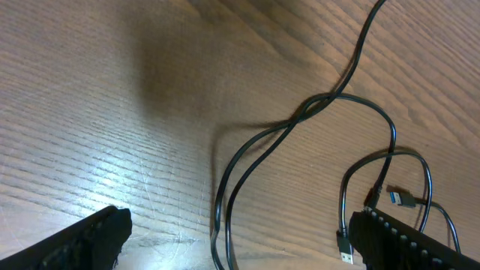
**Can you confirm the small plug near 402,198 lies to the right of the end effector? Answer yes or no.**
yes

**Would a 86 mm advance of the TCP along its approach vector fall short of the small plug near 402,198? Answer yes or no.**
yes

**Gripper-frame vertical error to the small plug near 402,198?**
118 mm down

